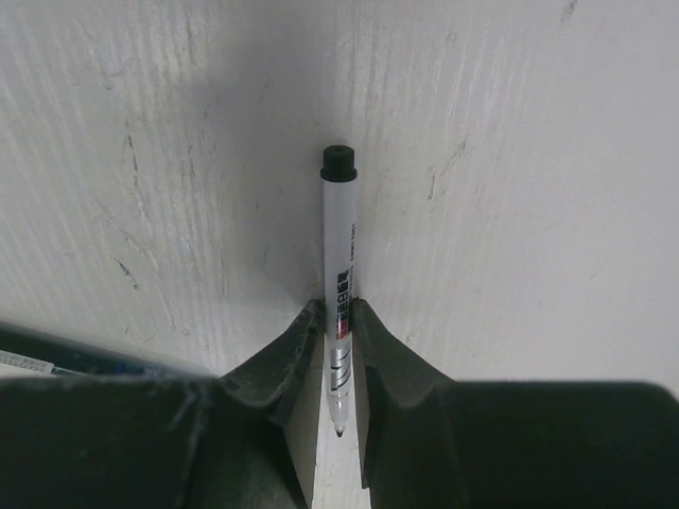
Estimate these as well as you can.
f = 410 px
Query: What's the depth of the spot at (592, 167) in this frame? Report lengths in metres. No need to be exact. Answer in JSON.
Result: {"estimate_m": 0.14}
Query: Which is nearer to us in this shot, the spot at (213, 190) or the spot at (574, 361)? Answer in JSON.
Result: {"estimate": "spot at (213, 190)"}
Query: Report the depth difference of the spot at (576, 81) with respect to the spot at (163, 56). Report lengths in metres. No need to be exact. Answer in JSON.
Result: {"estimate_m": 0.02}
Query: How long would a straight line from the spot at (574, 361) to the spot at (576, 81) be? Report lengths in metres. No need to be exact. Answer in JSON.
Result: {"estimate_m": 0.13}
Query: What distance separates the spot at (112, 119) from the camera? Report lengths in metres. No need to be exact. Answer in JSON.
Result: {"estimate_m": 0.10}
